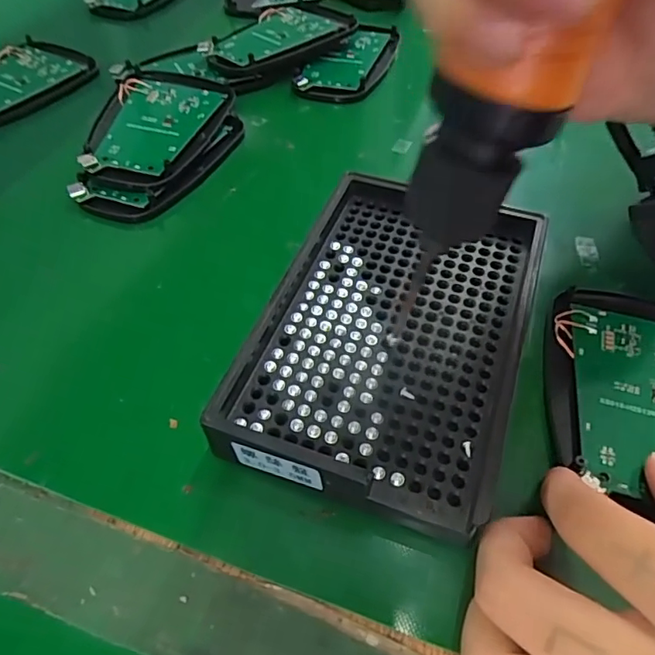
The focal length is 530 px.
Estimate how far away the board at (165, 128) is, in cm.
28.7
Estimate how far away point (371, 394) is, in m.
0.19
